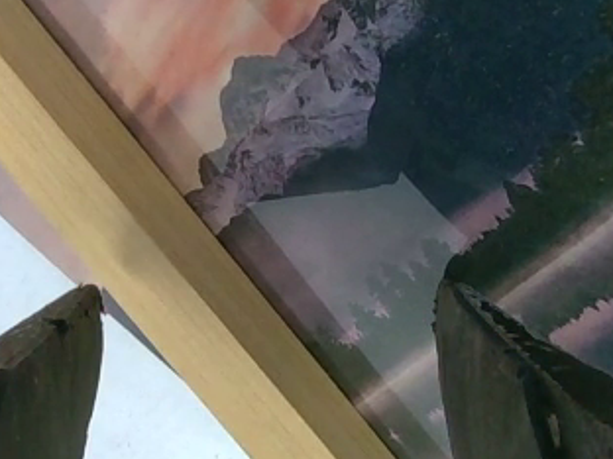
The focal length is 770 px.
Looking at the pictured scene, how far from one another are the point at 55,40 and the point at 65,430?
3.22 inches

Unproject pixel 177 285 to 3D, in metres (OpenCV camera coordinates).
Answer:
(-0.027, 0.011, 0.158)

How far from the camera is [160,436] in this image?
0.694 ft

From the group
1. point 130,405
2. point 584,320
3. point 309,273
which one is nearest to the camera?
point 584,320

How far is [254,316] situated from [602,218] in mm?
73

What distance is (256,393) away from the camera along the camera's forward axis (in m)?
0.165

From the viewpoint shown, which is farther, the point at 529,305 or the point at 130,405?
the point at 130,405

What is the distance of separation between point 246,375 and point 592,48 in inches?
3.66

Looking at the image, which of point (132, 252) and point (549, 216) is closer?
point (549, 216)

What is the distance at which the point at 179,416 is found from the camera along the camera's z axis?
0.671ft

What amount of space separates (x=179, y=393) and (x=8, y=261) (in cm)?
5.7

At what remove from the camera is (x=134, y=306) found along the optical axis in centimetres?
16.6

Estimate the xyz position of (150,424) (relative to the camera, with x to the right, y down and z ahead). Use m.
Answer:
(-0.043, 0.054, 0.211)

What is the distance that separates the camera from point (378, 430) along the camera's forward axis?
17.8cm

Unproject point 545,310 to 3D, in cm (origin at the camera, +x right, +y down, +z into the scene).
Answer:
(4.4, 1.5, 14.6)

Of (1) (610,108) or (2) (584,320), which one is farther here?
(2) (584,320)

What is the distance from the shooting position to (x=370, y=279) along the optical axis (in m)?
0.158

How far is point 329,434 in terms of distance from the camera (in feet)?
0.549

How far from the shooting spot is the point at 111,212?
155 millimetres

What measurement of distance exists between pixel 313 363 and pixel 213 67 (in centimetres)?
6.9

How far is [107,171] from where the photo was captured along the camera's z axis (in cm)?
15.4

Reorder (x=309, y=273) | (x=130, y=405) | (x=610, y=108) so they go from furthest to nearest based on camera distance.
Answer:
(x=130, y=405) > (x=309, y=273) > (x=610, y=108)

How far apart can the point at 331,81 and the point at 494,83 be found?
0.095 ft
